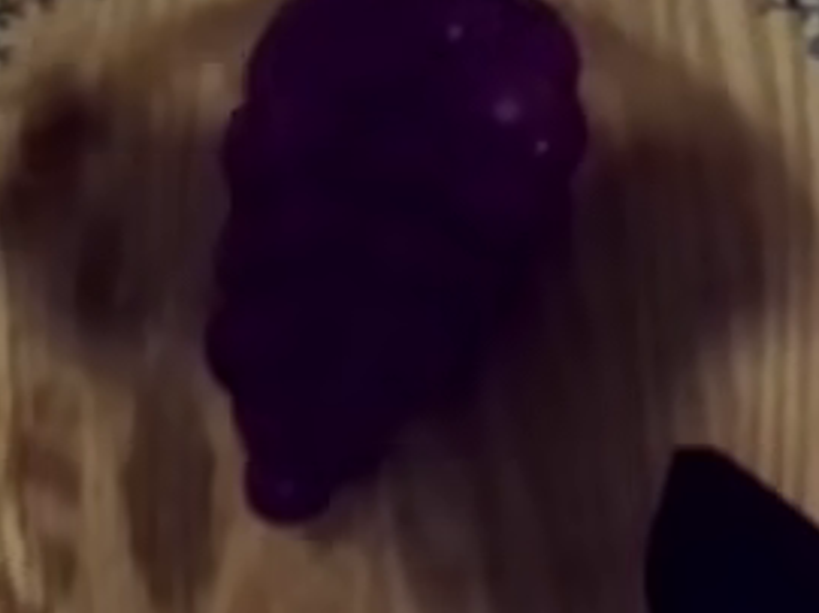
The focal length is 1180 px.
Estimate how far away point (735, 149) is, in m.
0.220
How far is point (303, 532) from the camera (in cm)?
25.9
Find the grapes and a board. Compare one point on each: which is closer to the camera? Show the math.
Grapes: pixel (397, 227), depth ≈ 19.8 cm
Board: pixel (793, 276), depth ≈ 22.1 cm
Comparison: 19.8 < 22.1
Answer: grapes
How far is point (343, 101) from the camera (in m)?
0.197
